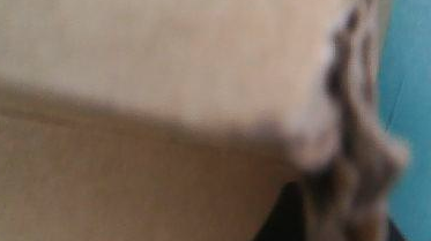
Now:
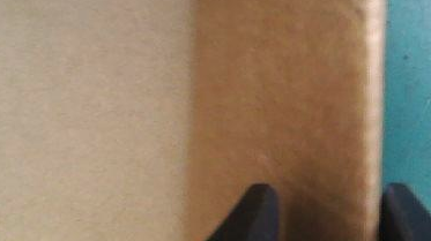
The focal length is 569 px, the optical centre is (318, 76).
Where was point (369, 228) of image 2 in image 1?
moved
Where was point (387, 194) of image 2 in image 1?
on the gripper
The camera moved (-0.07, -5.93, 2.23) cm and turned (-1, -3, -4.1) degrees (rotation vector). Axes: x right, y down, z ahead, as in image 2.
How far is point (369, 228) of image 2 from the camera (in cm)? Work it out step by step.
In image 1: it moved, so can't triangulate
Depth ≈ 10.9 cm
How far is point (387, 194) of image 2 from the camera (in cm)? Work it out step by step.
In image 1: it moves with the camera, so can't triangulate
Depth ≈ 11.2 cm
